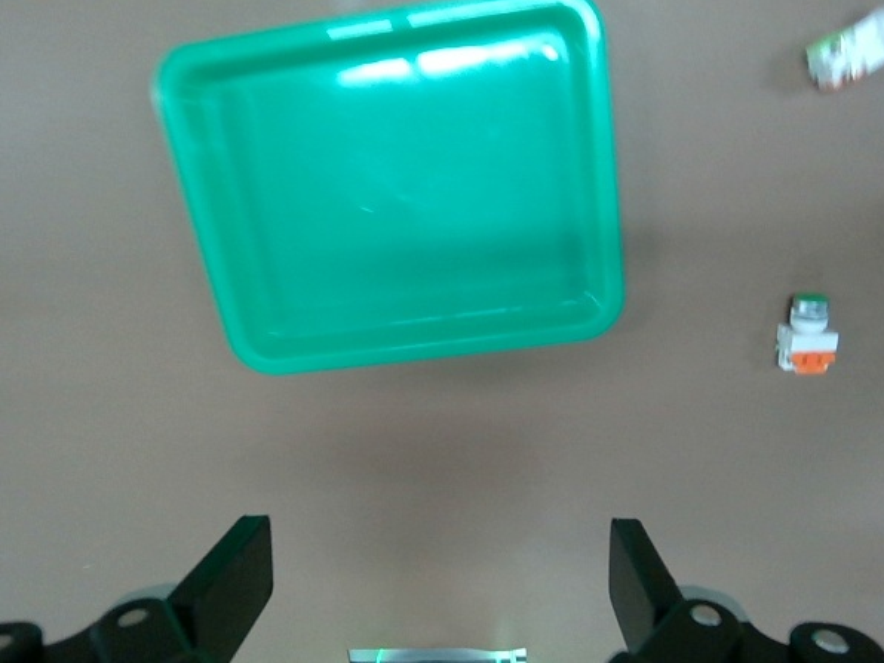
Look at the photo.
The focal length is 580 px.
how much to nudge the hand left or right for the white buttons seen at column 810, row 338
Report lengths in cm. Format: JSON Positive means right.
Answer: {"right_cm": 28.2}
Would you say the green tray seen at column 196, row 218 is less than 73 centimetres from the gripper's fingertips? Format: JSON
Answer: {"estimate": true}
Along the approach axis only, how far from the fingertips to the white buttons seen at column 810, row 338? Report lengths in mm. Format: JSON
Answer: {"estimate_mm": 308}
